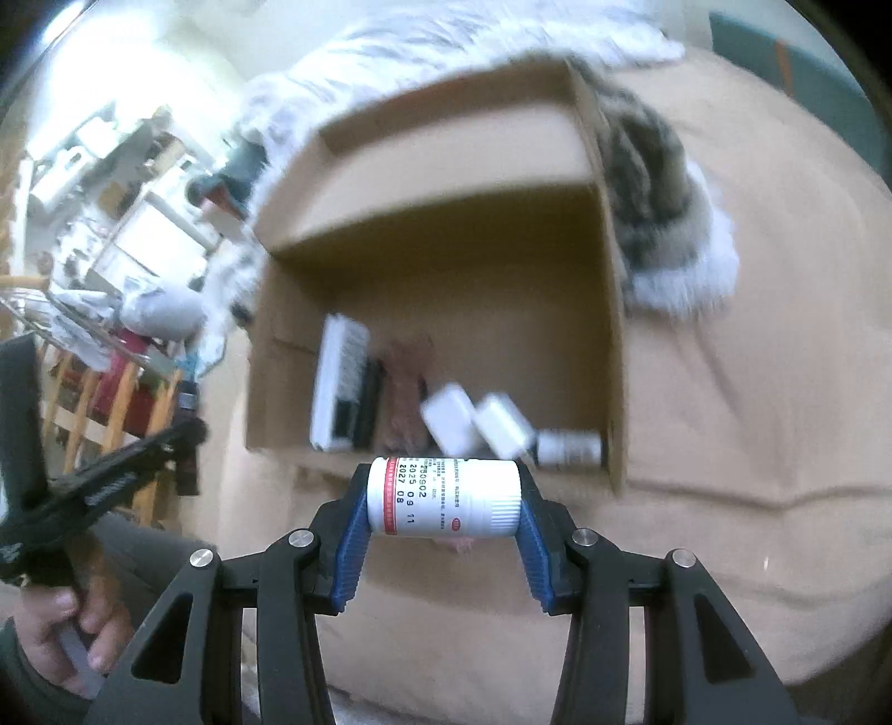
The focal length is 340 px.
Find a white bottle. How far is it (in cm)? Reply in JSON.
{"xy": [444, 496], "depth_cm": 9.7}
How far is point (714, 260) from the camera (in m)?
0.206
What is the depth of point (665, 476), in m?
0.199
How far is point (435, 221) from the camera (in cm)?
22.1
